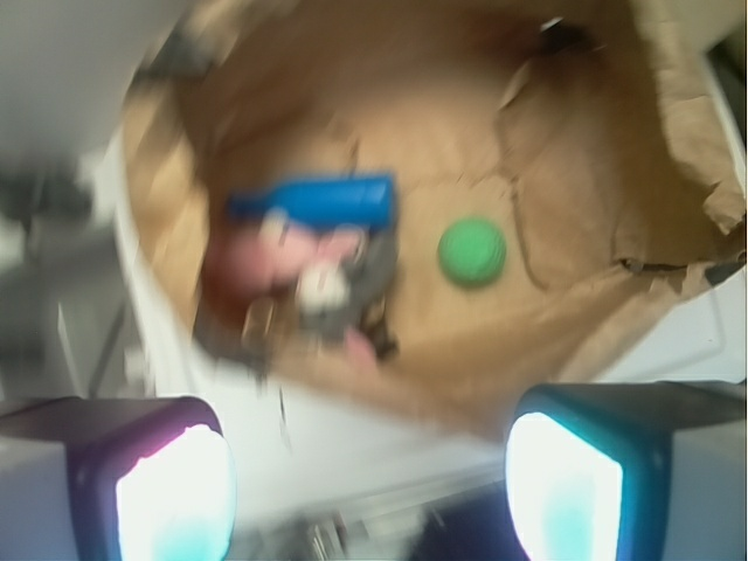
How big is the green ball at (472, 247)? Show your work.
Actual size ≈ 4.5 cm
Endpoints: (472, 217), (472, 285)
Apparent size = 285 − 217 = 68 px
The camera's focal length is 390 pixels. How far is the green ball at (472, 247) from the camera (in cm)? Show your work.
Distance from the camera = focal length × actual size ÷ apparent size = 390 × 4.5 ÷ 68 = 25.8 cm
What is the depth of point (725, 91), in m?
0.246
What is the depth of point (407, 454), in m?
0.253
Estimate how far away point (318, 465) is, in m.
0.258
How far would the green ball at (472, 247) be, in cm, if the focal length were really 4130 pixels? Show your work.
Distance from the camera = focal length × actual size ÷ apparent size = 4130 × 4.5 ÷ 68 = 273.3 cm
